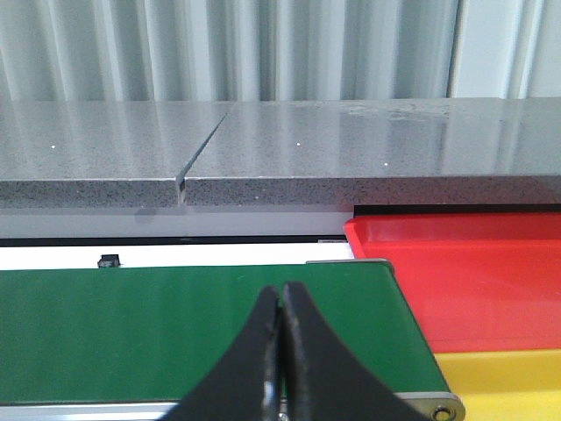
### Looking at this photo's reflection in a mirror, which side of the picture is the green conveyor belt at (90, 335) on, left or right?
right

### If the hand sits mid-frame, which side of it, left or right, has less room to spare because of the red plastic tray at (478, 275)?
right

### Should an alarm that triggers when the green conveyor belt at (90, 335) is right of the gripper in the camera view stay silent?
yes

